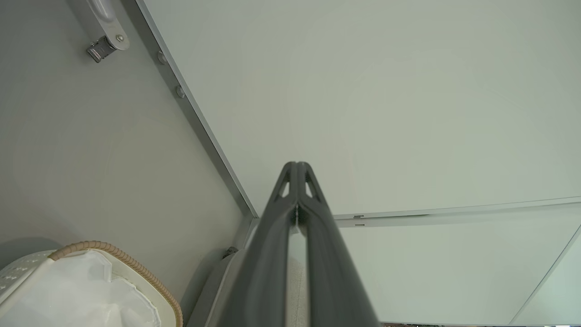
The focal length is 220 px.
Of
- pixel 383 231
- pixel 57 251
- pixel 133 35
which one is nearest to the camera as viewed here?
pixel 57 251

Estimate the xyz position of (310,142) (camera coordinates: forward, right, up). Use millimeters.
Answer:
(637, 58, 60)

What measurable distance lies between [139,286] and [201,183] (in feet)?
1.18

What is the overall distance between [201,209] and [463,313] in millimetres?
1282

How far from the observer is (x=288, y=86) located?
543 mm

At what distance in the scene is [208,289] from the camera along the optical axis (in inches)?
24.10

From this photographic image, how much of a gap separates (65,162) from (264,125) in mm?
423

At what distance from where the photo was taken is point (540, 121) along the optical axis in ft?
1.54

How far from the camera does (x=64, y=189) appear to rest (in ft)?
1.24

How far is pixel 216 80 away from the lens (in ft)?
1.84

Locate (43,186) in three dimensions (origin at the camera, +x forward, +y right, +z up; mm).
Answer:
(349, -408, -38)

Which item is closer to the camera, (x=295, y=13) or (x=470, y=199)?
(x=295, y=13)

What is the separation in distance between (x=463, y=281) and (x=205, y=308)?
3.148ft

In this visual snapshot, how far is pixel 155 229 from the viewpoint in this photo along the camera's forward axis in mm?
536

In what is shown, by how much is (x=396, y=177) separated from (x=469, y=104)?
10.35 inches

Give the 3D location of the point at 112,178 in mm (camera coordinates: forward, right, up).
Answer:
(457, -372, -32)

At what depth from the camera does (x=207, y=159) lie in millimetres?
740

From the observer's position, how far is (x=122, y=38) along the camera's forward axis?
0.43 m

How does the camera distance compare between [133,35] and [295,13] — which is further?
[133,35]

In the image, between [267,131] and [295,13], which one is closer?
[295,13]

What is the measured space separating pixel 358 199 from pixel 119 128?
0.69 meters

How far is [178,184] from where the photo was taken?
620mm

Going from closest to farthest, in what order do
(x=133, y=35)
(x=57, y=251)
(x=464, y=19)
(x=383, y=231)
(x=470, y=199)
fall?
(x=57, y=251) < (x=464, y=19) < (x=133, y=35) < (x=470, y=199) < (x=383, y=231)
